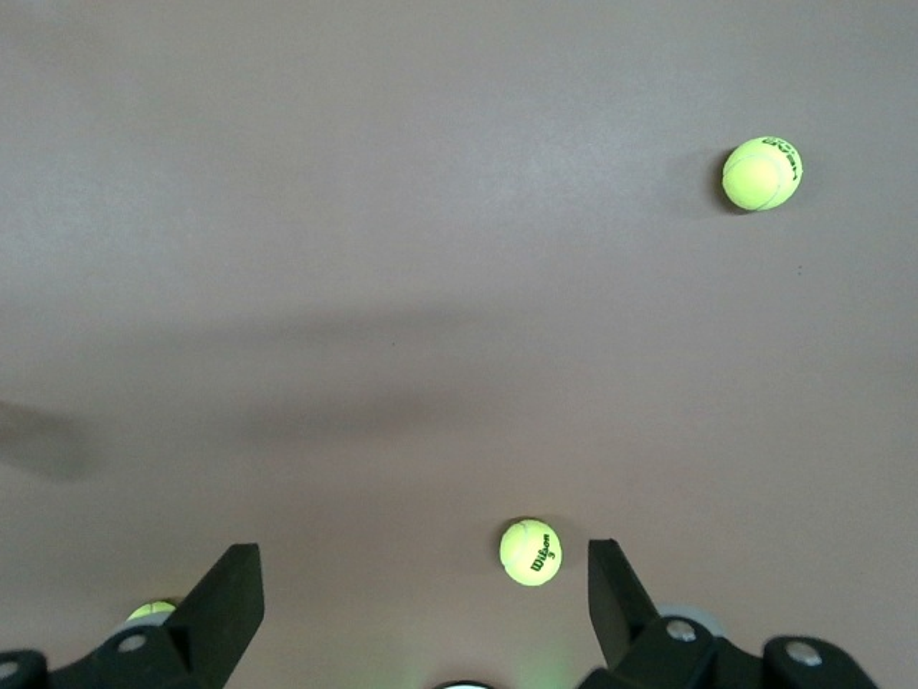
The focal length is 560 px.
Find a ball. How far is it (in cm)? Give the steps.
Location: (763, 171)
Endpoints: (763, 137), (763, 210)
Apparent span = 210 − 137 = 73 px
Physical span ≈ 6.6 cm
Distance = focal length × physical span ÷ apparent span = 560 × 6.6 ÷ 73 = 50.6 cm
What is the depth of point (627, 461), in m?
0.626
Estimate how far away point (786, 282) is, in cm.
57.6
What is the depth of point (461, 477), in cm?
63.7
